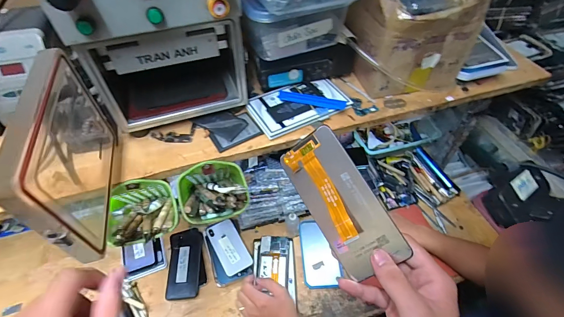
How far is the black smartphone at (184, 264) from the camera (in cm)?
74.4
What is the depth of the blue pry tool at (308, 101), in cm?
52.3
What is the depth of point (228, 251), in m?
0.748
